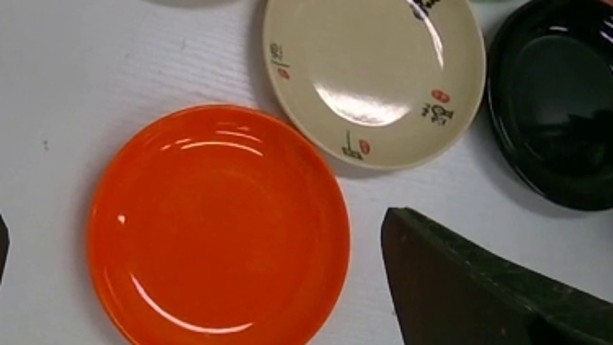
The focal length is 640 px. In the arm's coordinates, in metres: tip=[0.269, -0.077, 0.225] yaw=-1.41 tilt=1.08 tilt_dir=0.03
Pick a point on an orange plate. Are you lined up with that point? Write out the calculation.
Orange plate: at (219, 290)
Spot straight below the gripper: (114, 248)
Offset right in the picture ≈ 0.060 m
Offset up in the picture ≈ -0.024 m
Picture right, in the arm's axes = (cos(yaw), sin(yaw)) = (cos(-1.41), sin(-1.41)) = (0.160, -0.987)
Picture up, in the arm's axes = (-sin(yaw), cos(yaw)) = (0.987, 0.160)
Move = offset right × picture right + offset up × picture up = 0.060 × (0.160, -0.987) + (-0.024) × (0.987, 0.160) = (-0.014, -0.063) m
New position = tip + move = (0.269, -0.077) + (-0.014, -0.063) = (0.255, -0.140) m
Distance to move = √((-0.014)² + (-0.063)²) = 0.065 m
Lined up (within 0.02 m)? 0.065 ≥ 0.02, so no
